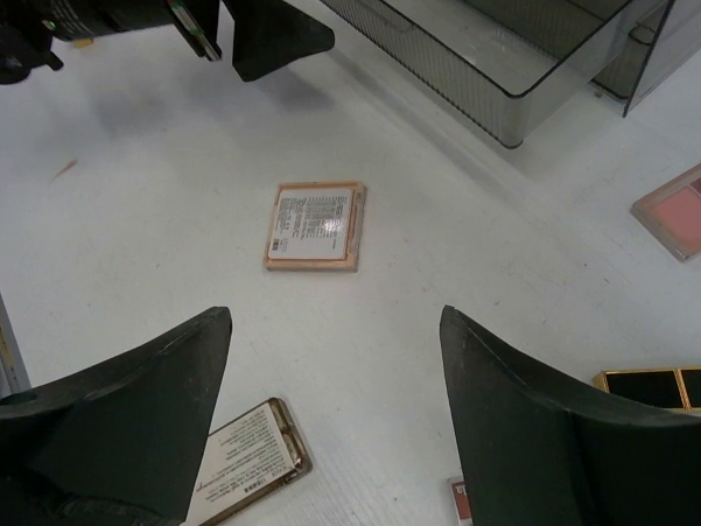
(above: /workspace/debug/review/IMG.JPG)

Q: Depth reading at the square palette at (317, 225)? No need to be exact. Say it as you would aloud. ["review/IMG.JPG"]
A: Thirty-four centimetres.
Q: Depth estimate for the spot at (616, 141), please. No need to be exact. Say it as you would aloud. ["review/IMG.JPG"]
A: Thirty-two centimetres.
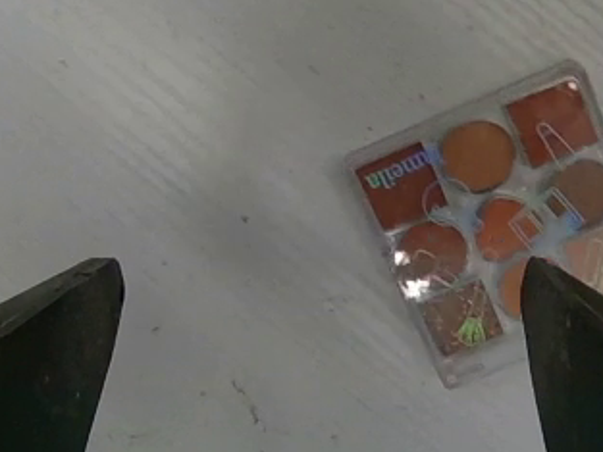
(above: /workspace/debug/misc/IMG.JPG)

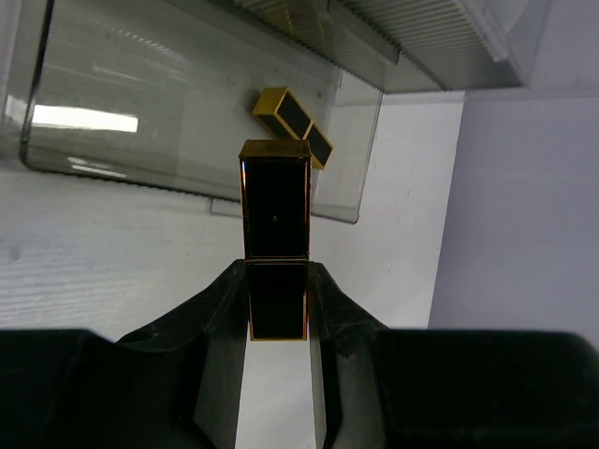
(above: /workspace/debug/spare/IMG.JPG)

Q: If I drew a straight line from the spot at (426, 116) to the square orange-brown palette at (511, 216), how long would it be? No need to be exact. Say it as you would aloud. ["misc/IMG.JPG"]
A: Three centimetres.
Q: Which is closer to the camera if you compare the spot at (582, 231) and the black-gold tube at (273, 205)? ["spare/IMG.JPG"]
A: The black-gold tube at (273, 205).
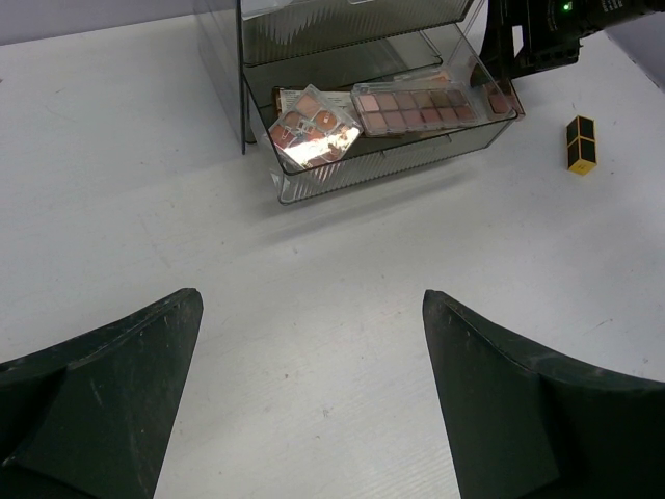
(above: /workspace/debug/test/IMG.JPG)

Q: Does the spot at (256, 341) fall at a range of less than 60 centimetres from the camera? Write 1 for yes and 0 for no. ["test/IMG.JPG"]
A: 1
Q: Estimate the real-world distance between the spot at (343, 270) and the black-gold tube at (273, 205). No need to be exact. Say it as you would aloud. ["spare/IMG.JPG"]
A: Twenty-nine centimetres.
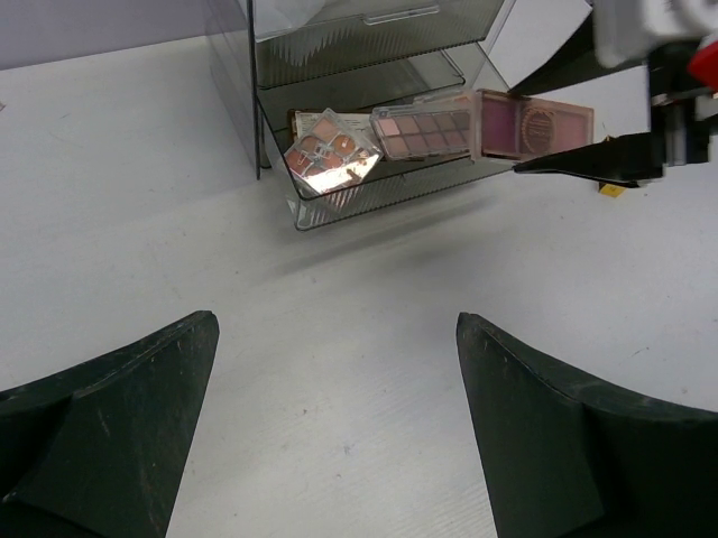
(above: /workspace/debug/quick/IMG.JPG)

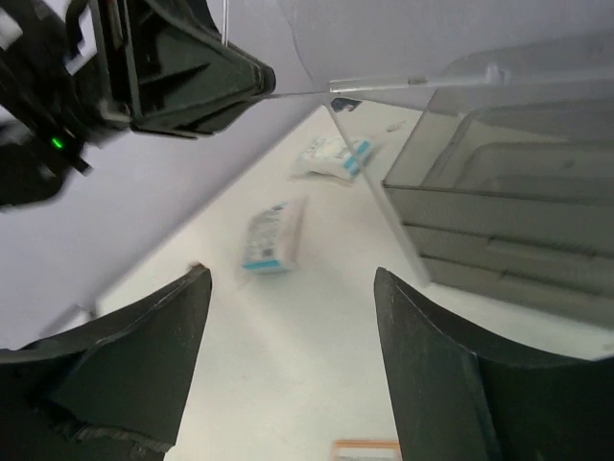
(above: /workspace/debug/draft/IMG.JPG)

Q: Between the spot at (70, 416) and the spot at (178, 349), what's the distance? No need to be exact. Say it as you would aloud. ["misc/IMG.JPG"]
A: Ten centimetres.
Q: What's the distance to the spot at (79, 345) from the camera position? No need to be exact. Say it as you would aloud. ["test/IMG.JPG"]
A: Nine centimetres.
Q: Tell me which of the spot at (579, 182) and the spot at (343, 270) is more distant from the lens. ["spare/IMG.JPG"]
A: The spot at (579, 182).
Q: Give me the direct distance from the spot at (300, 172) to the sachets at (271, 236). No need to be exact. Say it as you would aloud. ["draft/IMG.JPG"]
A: Twenty-one centimetres.
